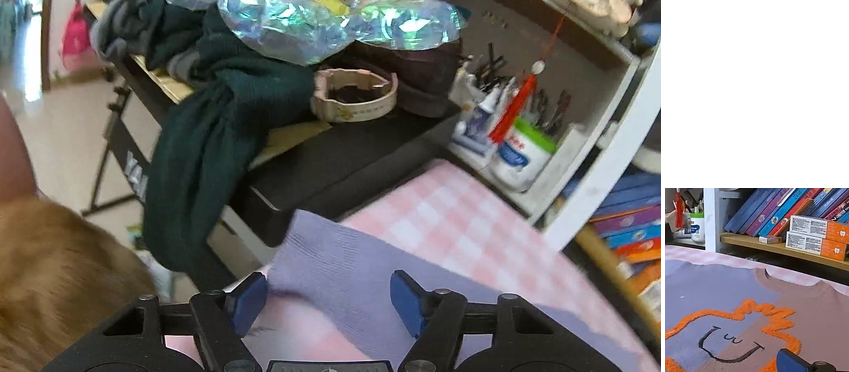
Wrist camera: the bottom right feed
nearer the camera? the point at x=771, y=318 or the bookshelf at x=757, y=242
the point at x=771, y=318
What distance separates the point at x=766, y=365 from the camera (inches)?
7.6 inches
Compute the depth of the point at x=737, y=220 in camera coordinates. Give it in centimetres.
62.5 centimetres
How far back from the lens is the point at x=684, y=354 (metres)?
0.194 metres
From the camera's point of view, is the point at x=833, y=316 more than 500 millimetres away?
no
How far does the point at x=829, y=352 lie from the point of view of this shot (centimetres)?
21.6 centimetres
